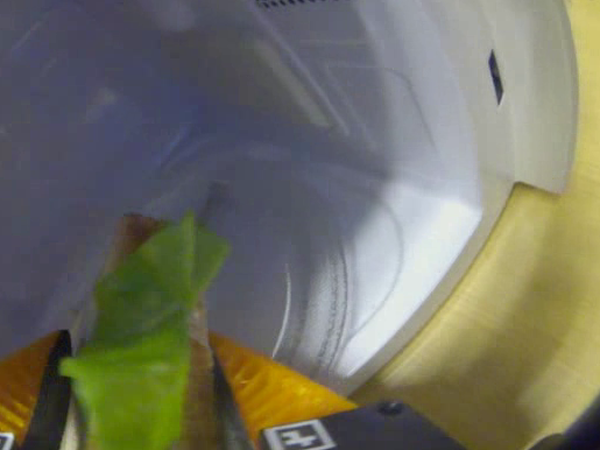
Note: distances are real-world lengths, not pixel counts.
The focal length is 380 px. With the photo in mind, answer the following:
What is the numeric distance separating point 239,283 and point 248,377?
0.091 m

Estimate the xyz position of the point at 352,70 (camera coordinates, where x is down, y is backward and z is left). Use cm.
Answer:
(-5.7, -12.0, -2.3)

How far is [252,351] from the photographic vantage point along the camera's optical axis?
0.126 m

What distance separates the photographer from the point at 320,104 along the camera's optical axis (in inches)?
5.99

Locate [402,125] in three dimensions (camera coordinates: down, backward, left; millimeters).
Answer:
(-39, -134, -42)

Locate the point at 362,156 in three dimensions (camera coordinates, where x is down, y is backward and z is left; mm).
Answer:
(-34, -175, -32)

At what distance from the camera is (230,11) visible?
0.117 m

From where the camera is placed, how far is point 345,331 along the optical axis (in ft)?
0.527

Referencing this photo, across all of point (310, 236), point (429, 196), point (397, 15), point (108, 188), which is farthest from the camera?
point (108, 188)

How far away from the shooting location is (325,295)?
0.173 meters

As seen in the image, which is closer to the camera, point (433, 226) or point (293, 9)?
point (293, 9)

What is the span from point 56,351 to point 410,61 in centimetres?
15.4

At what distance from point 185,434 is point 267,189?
157 mm

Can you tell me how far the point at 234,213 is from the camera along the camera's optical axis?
0.712ft

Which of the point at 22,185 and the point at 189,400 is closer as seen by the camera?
the point at 189,400

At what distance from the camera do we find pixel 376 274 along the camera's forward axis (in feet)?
0.550

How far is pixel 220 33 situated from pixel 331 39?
0.057m

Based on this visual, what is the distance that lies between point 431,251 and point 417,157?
0.046m

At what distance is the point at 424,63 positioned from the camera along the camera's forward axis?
9.7 cm

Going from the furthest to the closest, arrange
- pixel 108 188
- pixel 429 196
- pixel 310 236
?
pixel 108 188
pixel 310 236
pixel 429 196

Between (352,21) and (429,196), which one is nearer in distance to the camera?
(352,21)

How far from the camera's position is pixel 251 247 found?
0.666ft

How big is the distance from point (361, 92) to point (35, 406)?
0.153 m
